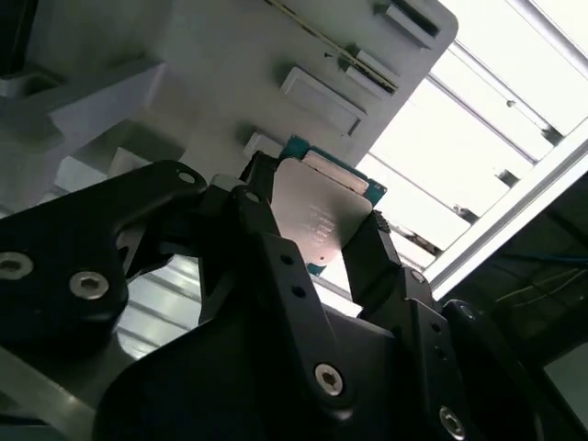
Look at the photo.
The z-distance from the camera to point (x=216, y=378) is 64 millimeters.
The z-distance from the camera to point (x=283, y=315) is 71 millimeters.
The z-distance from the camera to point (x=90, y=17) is 212 millimeters.
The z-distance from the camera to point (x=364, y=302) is 132 millimeters.
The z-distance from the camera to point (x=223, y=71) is 227 millimeters.
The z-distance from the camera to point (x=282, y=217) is 150 millimeters.
